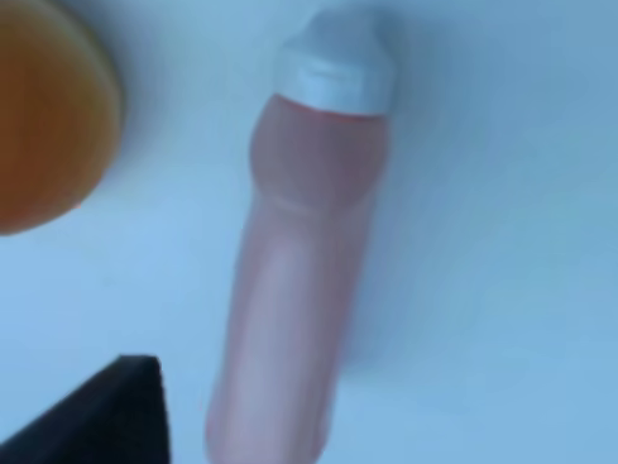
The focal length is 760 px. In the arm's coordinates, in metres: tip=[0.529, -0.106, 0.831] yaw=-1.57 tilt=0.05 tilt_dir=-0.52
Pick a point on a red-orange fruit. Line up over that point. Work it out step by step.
Red-orange fruit: at (44, 113)
Spot straight below the gripper: (410, 188)
Gap right in the picture ≈ -0.079 m
Gap up in the picture ≈ 0.030 m
Picture right, in the arm's axes = (cos(yaw), sin(yaw)) = (cos(-1.57), sin(-1.57)) = (0.001, -1.000)
Picture up, in the arm's axes = (-sin(yaw), cos(yaw)) = (1.000, 0.001)
Move = gap right × picture right + gap up × picture up = -0.079 × (0.001, -1.000) + 0.030 × (1.000, 0.001) = (0.030, 0.079) m
Goal = tip + move = (0.529, -0.106) + (0.030, 0.079) = (0.559, -0.027) m
Length of the move = √(0.030² + 0.079²) = 0.085 m
Lined up before moving (within 0.02 m)? 0.085 ≥ 0.02, so no
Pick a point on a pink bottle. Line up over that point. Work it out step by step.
Pink bottle: at (310, 290)
Spot straight below the gripper: (410, 188)
Gap right in the picture ≈ -0.024 m
Gap up in the picture ≈ -0.009 m
Picture right, in the arm's axes = (cos(yaw), sin(yaw)) = (cos(-1.57), sin(-1.57)) = (0.001, -1.000)
Picture up, in the arm's axes = (-sin(yaw), cos(yaw)) = (1.000, 0.001)
Move = gap right × picture right + gap up × picture up = -0.024 × (0.001, -1.000) + (-0.009) × (1.000, 0.001) = (-0.009, 0.024) m
Goal = tip + move = (0.529, -0.106) + (-0.009, 0.024) = (0.520, -0.082) m
Length of the move = √((-0.009)² + 0.024²) = 0.026 m
Lined up before moving (within 0.02 m)? 0.026 ≥ 0.02, so no
